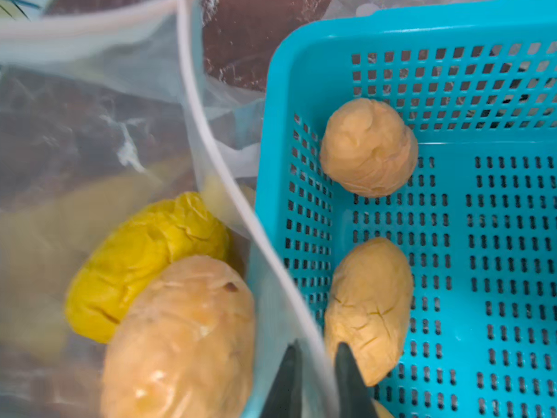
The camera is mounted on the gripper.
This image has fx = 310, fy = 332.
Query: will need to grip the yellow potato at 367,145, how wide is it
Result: 7.1 cm
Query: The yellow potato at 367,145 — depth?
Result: 19.8 cm
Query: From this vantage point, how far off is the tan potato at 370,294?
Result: 19.2 cm
